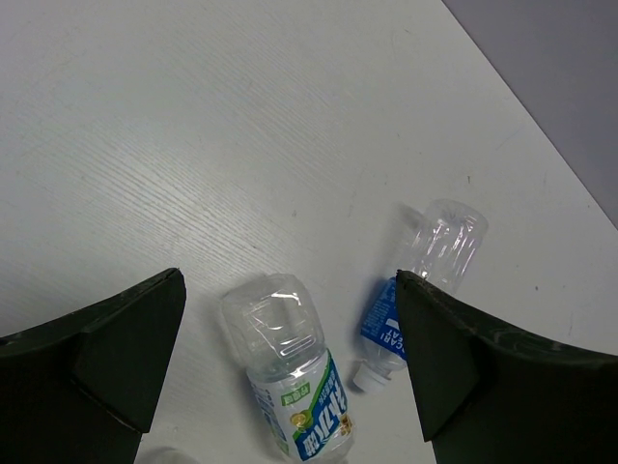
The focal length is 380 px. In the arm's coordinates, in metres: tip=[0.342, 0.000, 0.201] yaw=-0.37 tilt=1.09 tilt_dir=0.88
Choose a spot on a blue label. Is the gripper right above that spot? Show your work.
Blue label: at (380, 326)
Where the gripper would land: (178, 277)
Error right in the image ≈ 0.183 m
Error up in the image ≈ -0.045 m
Image right, in the arm's axes = (cos(yaw), sin(yaw)) = (cos(-0.37), sin(-0.37)) = (0.932, -0.362)
Image up, in the arm's axes = (-sin(yaw), cos(yaw)) = (0.362, 0.932)
Move = error right × image right + error up × image up = 0.183 × (0.932, -0.362) + (-0.045) × (0.362, 0.932) = (0.154, -0.108) m
New position = tip + move = (0.342, 0.000) + (0.154, -0.108) = (0.496, -0.108) m
Distance to move = √(0.154² + (-0.108)²) = 0.188 m
Lined up (within 0.02 m)? 0.188 ≥ 0.02, so no
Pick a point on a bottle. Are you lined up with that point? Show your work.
Bottle: at (268, 313)
Where the gripper would land: (178, 277)
Error right in the image ≈ 0.054 m
Error up in the image ≈ -0.026 m
Image right, in the arm's axes = (cos(yaw), sin(yaw)) = (cos(-0.37), sin(-0.37)) = (0.932, -0.362)
Image up, in the arm's axes = (-sin(yaw), cos(yaw)) = (0.362, 0.932)
Move = error right × image right + error up × image up = 0.054 × (0.932, -0.362) + (-0.026) × (0.362, 0.932) = (0.041, -0.044) m
New position = tip + move = (0.342, 0.000) + (0.041, -0.044) = (0.383, -0.044) m
Distance to move = √(0.041² + (-0.044)²) = 0.060 m
Lined up (within 0.02 m)? 0.060 ≥ 0.02, so no
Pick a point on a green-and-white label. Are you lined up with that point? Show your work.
Green-and-white label: at (305, 406)
Where the gripper would land: (178, 277)
Error right in the image ≈ 0.084 m
Error up in the image ≈ -0.097 m
Image right, in the arm's axes = (cos(yaw), sin(yaw)) = (cos(-0.37), sin(-0.37)) = (0.932, -0.362)
Image up, in the arm's axes = (-sin(yaw), cos(yaw)) = (0.362, 0.932)
Move = error right × image right + error up × image up = 0.084 × (0.932, -0.362) + (-0.097) × (0.362, 0.932) = (0.043, -0.121) m
New position = tip + move = (0.342, 0.000) + (0.043, -0.121) = (0.385, -0.121) m
Distance to move = √(0.043² + (-0.121)²) = 0.128 m
Lined up (within 0.02 m)? 0.128 ≥ 0.02, so no
